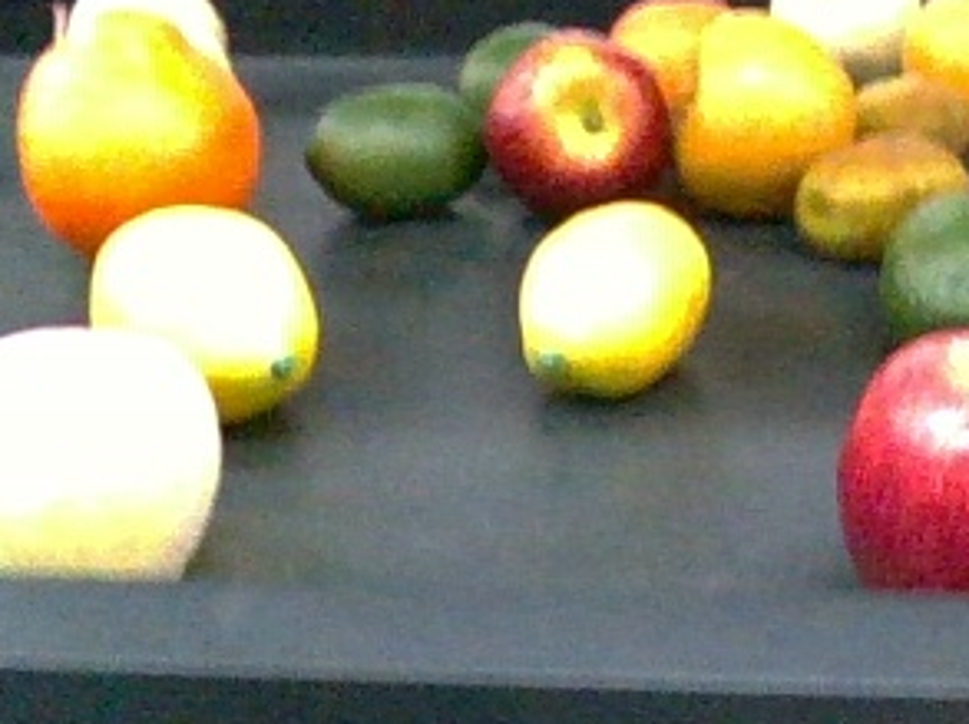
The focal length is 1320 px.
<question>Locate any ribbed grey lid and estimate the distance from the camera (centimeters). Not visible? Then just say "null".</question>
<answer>null</answer>
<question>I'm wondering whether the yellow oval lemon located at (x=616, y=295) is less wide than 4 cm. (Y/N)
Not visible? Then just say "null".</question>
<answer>N</answer>
